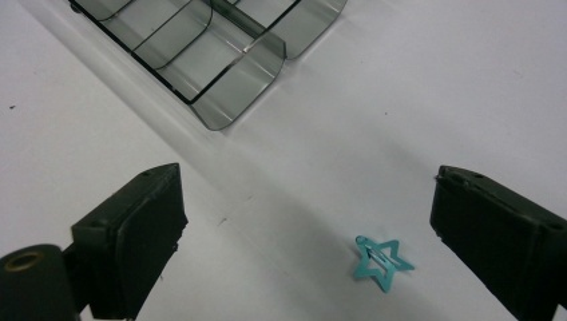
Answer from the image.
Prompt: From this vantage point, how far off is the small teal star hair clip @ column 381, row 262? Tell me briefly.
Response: 14.4 centimeters, roughly.

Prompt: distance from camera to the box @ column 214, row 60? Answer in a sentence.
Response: It's 18.4 centimeters away.

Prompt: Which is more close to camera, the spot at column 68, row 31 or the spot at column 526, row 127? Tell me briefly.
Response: the spot at column 526, row 127

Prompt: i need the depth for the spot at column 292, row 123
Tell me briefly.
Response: Maybe 16.9 centimeters.

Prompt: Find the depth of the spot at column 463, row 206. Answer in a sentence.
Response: The depth is 8.1 centimeters.

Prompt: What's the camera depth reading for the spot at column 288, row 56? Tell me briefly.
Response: Somewhere near 18.0 centimeters.

